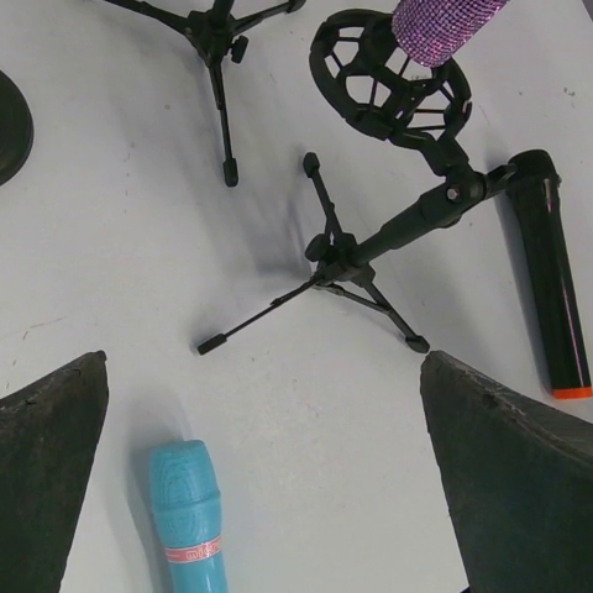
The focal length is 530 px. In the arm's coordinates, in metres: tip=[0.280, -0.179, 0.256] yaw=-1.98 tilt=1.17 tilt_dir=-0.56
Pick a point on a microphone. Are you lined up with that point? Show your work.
Microphone: pixel (183, 484)
Going straight down, the gripper lands at: (151, 414)
Error right in the picture ≈ 0.017 m
Error up in the picture ≈ -0.045 m
Picture right, in the arm's axes = (cos(yaw), sin(yaw)) = (cos(-1.98), sin(-1.98)) = (-0.398, -0.917)
Picture up, in the arm's axes = (-sin(yaw), cos(yaw)) = (0.917, -0.398)
Move = error right * picture right + error up * picture up = 0.017 * (-0.398, -0.917) + (-0.045) * (0.917, -0.398) = (-0.048, 0.002) m
Goal = tip + move = (0.280, -0.179) + (-0.048, 0.002) = (0.232, -0.177) m
Distance to move = sqrt((-0.048)^2 + 0.002^2) = 0.048 m
Lined up (within 0.02 m)? 0.048 >= 0.02, so no
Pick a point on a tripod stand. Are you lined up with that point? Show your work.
Tripod stand: pixel (213, 30)
Going straight down, the gripper lands at: (151, 414)
Error right in the picture ≈ 0.027 m
Error up in the picture ≈ 0.296 m
Picture right, in the arm's axes = (cos(yaw), sin(yaw)) = (cos(-1.98), sin(-1.98)) = (-0.398, -0.917)
Picture up, in the arm's axes = (-sin(yaw), cos(yaw)) = (0.917, -0.398)
Move = error right * picture right + error up * picture up = 0.027 * (-0.398, -0.917) + 0.296 * (0.917, -0.398) = (0.261, -0.143) m
Goal = tip + move = (0.280, -0.179) + (0.261, -0.143) = (0.541, -0.322) m
Distance to move = sqrt(0.261^2 + (-0.143)^2) = 0.298 m
Lined up (within 0.02 m)? 0.298 >= 0.02, so no
